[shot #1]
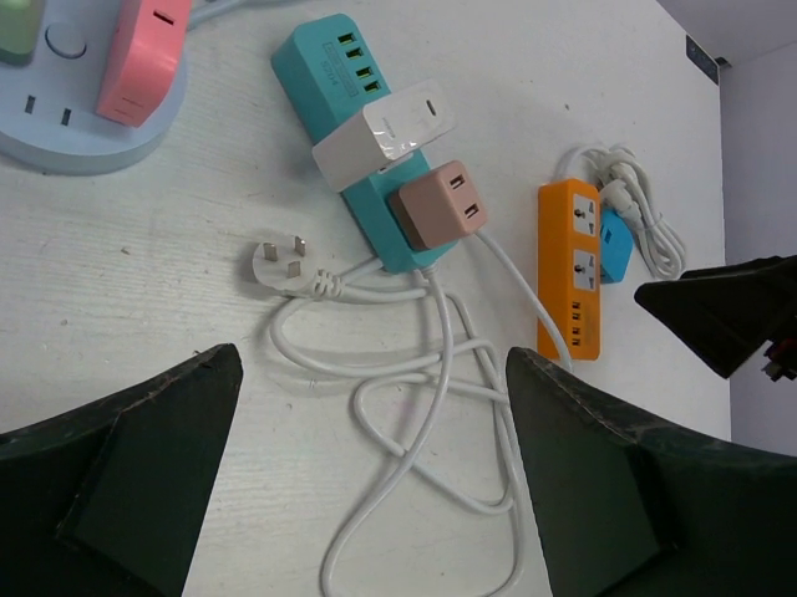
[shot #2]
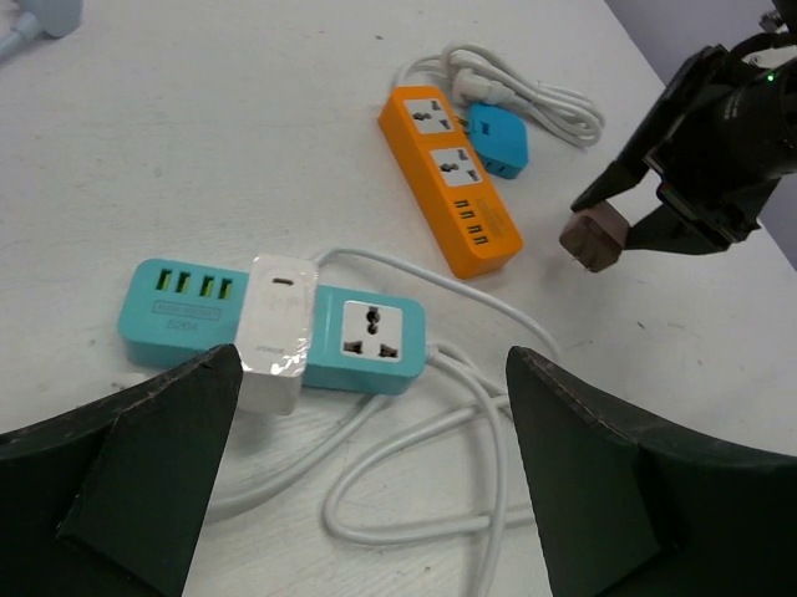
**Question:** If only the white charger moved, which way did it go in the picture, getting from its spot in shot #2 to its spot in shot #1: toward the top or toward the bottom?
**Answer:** Toward the top

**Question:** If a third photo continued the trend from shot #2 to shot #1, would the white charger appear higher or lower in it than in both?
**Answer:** Higher

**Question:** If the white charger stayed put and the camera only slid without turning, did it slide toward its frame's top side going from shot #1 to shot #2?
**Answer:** Yes

